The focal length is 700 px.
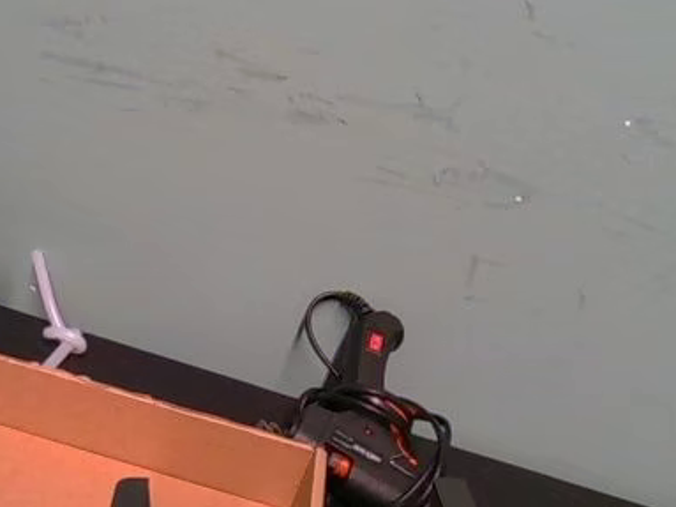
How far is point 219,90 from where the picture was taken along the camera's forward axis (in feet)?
1.22

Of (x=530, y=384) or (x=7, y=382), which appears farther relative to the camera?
(x=530, y=384)

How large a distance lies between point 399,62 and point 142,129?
0.14 m

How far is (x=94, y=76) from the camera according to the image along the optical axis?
375 mm

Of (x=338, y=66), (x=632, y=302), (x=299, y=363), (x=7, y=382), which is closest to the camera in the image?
(x=7, y=382)

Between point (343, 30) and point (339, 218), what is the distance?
0.10 meters

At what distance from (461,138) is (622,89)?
7.9cm

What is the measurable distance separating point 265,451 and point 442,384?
0.463ft

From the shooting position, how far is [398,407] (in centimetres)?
35.1

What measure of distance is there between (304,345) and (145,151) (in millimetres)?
147

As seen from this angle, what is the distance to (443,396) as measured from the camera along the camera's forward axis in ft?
1.39

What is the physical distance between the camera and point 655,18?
1.143 feet

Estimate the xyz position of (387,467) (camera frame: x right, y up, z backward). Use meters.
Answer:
(0.023, -0.103, -0.332)

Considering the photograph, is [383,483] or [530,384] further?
[530,384]

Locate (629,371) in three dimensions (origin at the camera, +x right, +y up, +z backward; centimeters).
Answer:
(16.5, -6.8, -41.1)

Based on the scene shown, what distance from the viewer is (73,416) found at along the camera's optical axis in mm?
318

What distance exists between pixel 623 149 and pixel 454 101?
89 mm

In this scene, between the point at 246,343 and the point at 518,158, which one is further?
the point at 246,343

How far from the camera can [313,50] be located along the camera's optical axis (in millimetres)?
363

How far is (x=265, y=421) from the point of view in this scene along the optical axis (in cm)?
39.1

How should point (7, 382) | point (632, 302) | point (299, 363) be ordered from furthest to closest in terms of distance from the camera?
1. point (299, 363)
2. point (632, 302)
3. point (7, 382)

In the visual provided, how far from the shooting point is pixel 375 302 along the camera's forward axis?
40.7 cm

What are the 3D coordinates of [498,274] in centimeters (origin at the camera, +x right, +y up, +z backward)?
(8.8, -1.2, -39.6)
